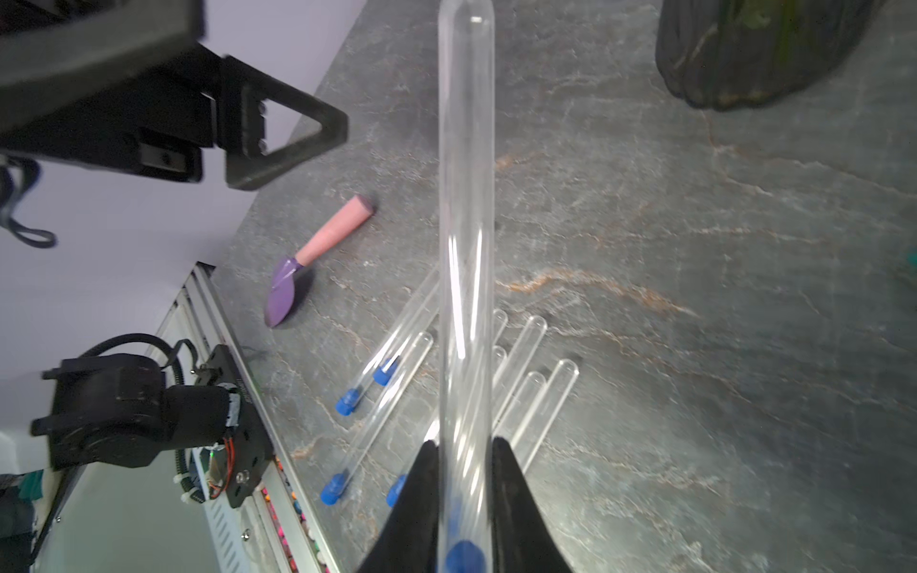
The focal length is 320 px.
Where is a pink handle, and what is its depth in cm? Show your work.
Position in the image: (355, 211)
Opposite edges: (299, 262), (368, 200)
Apparent span = √((368 − 299)² + (262 − 200)²) = 93 px
Physical span ≈ 10.5 cm
Depth = focal length × physical span / apparent span = 320 × 10.5 / 93 = 36.1 cm
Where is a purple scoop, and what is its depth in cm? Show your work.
Position in the image: (282, 293)
Opposite edges: (272, 327), (291, 257)
Apparent span = √((291 − 272)² + (327 − 257)²) = 73 px
Physical span ≈ 8.4 cm
Depth = focal length × physical span / apparent span = 320 × 8.4 / 73 = 36.8 cm
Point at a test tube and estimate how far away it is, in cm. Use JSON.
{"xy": [418, 349], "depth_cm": 27.9}
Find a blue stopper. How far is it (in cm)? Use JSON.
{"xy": [332, 490], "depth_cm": 27.1}
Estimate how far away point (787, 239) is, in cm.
17.9
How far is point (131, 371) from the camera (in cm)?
30.9
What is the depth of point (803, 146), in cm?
18.6
